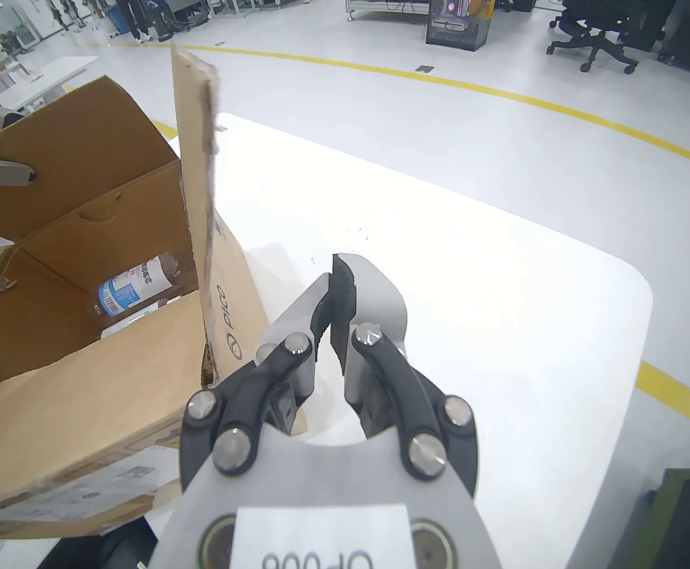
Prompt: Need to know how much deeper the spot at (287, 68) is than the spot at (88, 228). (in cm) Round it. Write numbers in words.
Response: Two hundred two centimetres.

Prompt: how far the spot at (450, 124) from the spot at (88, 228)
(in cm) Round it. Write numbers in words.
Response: One hundred eighty-five centimetres.

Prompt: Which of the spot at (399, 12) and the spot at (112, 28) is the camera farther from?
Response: The spot at (112, 28).

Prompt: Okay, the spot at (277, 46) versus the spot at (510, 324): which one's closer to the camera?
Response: The spot at (510, 324).

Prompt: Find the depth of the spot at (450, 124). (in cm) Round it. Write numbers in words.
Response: One hundred fifty-three centimetres.

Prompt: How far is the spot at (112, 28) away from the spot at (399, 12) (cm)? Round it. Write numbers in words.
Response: Four hundred ninety-seven centimetres.

